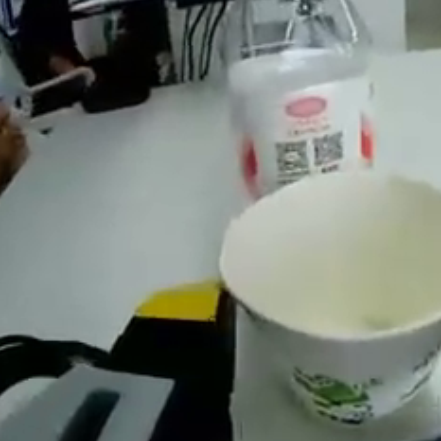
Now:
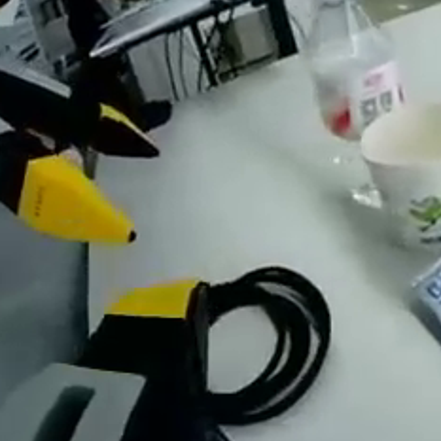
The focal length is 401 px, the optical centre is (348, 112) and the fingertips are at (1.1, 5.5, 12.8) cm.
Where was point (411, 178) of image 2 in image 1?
[299, 343]
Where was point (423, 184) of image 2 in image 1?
[320, 356]
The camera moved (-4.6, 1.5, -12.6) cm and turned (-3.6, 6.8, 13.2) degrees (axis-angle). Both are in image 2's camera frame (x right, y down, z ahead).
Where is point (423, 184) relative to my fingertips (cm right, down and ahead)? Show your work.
Same point in image 1: (320, 356)
Lens distortion: too large to triangulate
Depth by eye: about 21.2 cm
Right of the camera: about 4.1 cm
Down from the camera: about 3.9 cm
From the fingertips = (right, down, depth) - fingertips = (4.1, 3.9, 21.2) - (1.1, 5.5, 12.8) = (3.0, -1.6, 8.4) cm
Between the fingers? no
